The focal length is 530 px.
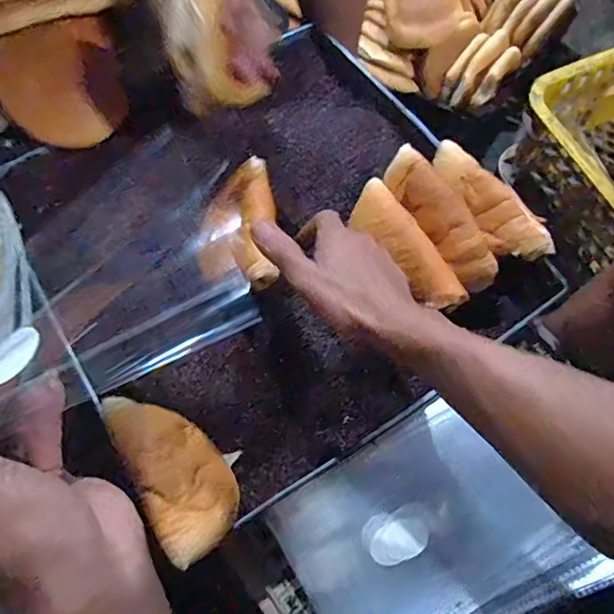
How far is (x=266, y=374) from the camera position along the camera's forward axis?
49.6cm

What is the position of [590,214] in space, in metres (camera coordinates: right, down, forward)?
(0.335, -0.109, 0.619)

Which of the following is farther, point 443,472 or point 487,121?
point 487,121

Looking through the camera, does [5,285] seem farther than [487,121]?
No

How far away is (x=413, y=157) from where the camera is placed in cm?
51.0

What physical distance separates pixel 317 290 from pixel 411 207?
0.646ft

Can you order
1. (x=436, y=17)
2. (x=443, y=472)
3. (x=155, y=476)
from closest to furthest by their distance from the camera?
(x=155, y=476) → (x=443, y=472) → (x=436, y=17)

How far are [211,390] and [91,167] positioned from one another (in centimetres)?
27.4

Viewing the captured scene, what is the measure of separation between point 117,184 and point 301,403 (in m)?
0.297

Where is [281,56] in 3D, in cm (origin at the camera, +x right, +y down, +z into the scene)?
(-3.0, -29.1, 60.9)

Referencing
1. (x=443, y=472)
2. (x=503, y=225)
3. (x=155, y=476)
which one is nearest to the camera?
(x=155, y=476)

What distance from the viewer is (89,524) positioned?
0.733ft

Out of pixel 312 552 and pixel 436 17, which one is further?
pixel 436 17

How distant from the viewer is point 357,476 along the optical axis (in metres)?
0.461

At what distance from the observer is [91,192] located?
54.7 cm

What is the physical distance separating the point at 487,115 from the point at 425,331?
0.706 metres

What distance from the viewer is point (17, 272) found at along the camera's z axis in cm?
48.1

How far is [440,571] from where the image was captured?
42.9 cm

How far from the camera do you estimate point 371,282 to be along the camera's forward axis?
37.1 centimetres

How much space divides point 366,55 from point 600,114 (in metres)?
0.381

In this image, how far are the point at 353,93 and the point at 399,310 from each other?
1.287 ft

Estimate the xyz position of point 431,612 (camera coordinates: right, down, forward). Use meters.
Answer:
(0.099, 0.244, 0.419)

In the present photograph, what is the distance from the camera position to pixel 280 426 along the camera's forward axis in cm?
49.2
